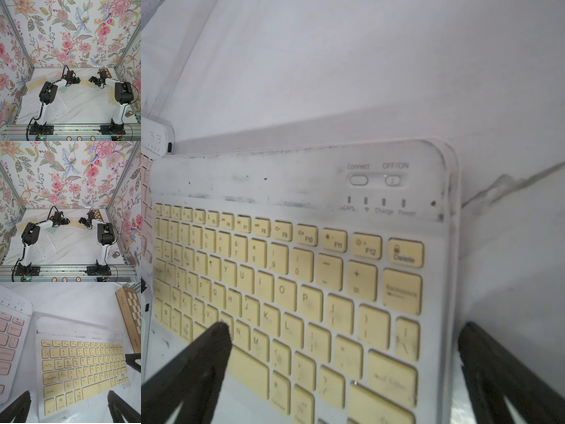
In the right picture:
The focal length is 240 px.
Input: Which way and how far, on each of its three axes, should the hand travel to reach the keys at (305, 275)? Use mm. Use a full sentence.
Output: The hand-frame displacement from the fingertips to the keys at (305, 275) is 20 millimeters left, 6 millimeters up and 28 millimeters forward.
